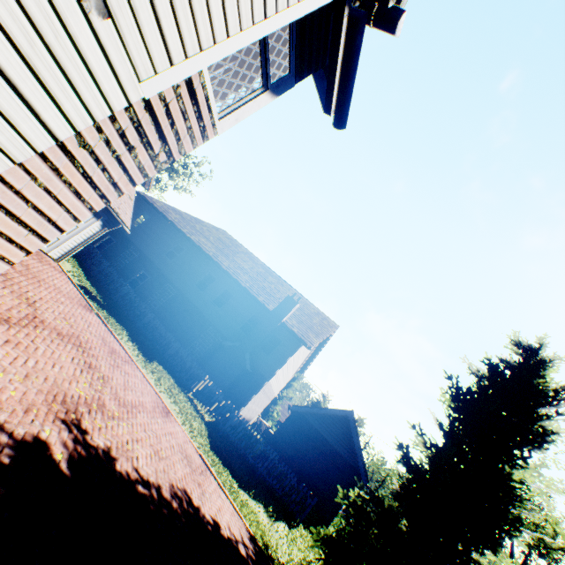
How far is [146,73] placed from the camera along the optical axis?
240 cm

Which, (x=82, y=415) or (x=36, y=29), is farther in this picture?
(x=82, y=415)

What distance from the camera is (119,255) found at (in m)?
23.0

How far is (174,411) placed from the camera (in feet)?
37.3

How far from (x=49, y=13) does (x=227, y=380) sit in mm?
18026

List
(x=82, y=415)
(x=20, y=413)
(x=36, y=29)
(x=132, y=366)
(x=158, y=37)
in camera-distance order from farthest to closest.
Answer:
(x=132, y=366)
(x=82, y=415)
(x=20, y=413)
(x=158, y=37)
(x=36, y=29)

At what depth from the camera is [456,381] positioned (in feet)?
39.9

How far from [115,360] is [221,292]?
1159cm

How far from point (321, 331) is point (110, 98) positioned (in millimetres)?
21060

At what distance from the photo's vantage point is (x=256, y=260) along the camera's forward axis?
27.7 metres

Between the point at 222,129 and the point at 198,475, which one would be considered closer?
the point at 222,129

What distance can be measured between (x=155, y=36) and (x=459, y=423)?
51.3 feet

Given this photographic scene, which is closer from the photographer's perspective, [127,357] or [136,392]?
[136,392]

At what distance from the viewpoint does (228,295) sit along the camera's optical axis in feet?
70.9

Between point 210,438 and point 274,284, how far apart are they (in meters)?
14.2

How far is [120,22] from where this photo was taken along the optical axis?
2.07 meters

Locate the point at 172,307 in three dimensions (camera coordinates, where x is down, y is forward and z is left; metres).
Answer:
(1.86, 20.83, 8.10)

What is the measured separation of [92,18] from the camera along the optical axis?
1951 mm

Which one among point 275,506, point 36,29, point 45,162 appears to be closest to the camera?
point 36,29

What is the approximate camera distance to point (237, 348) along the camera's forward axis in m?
18.8

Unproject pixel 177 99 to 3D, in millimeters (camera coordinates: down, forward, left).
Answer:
(-2121, 3271, 1222)

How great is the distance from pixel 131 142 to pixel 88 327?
930 centimetres

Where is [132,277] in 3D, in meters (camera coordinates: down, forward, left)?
(-0.38, 22.02, 11.66)
